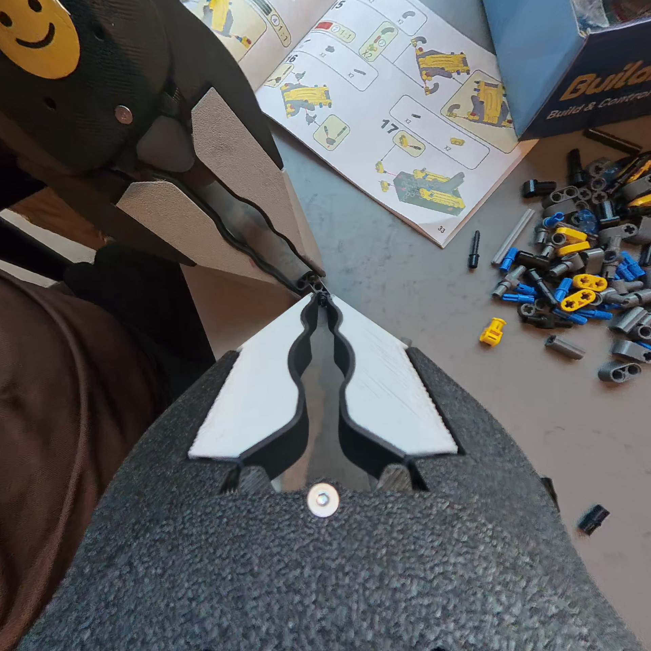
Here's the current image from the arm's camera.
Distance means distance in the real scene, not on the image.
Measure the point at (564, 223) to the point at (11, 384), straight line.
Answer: 373 mm
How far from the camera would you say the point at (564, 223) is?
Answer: 161 mm
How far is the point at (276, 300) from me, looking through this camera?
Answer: 185 mm
